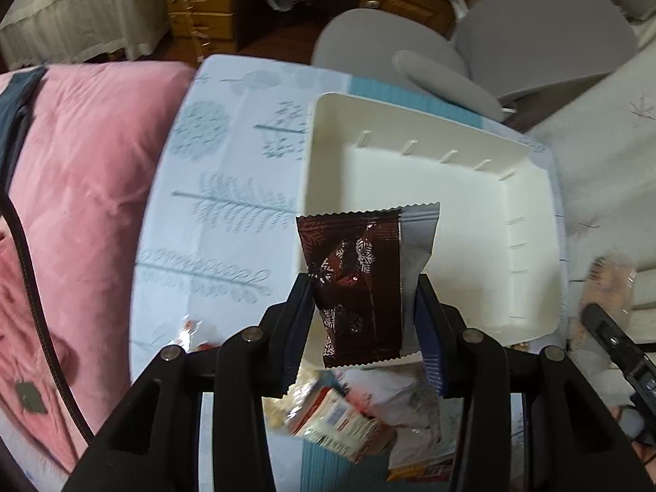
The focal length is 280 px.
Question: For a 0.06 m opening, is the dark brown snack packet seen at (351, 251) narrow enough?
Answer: yes

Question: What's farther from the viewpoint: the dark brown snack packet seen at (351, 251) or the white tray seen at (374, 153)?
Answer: the white tray

